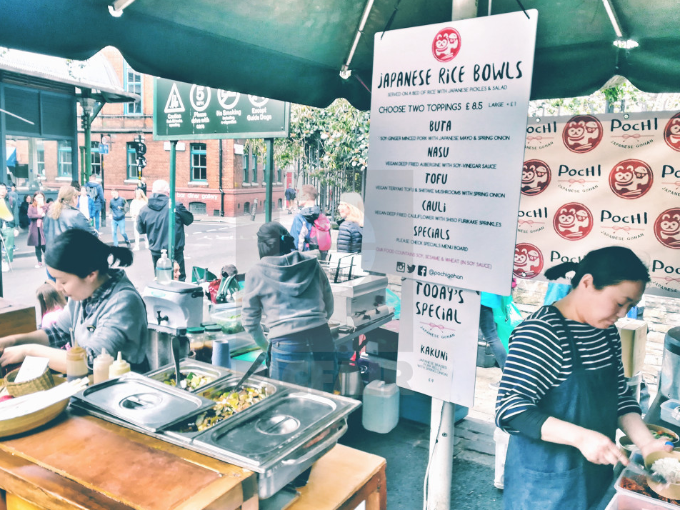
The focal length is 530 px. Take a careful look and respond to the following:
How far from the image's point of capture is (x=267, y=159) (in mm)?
7265

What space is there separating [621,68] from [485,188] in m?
1.17

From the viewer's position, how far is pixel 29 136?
16705 mm

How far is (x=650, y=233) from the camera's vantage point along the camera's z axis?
3.07 metres

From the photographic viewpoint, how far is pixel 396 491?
379 cm

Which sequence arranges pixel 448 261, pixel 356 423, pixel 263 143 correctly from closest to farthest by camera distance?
pixel 448 261, pixel 356 423, pixel 263 143

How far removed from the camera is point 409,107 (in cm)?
265

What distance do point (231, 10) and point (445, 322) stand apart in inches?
73.1

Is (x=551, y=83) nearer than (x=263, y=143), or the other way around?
(x=551, y=83)

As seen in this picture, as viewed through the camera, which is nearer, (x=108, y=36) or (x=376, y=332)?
(x=108, y=36)

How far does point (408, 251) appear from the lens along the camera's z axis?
2.73m

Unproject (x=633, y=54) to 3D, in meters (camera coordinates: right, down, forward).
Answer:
(1.51, -1.03, 2.79)

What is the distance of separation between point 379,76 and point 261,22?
2.20 feet

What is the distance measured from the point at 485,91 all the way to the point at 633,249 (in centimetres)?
144

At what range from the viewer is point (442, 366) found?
2737 millimetres

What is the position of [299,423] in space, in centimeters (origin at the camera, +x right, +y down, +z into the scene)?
(-15, 62, 198)

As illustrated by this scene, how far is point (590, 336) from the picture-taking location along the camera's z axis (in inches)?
93.1

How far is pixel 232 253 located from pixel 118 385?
479 inches

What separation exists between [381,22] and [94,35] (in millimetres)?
1705

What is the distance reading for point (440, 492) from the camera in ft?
9.61

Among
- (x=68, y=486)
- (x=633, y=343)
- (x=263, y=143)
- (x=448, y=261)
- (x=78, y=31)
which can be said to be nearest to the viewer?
(x=68, y=486)

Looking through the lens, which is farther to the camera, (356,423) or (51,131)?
(51,131)

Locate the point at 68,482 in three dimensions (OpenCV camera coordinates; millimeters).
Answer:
(-851, 712, 1662)
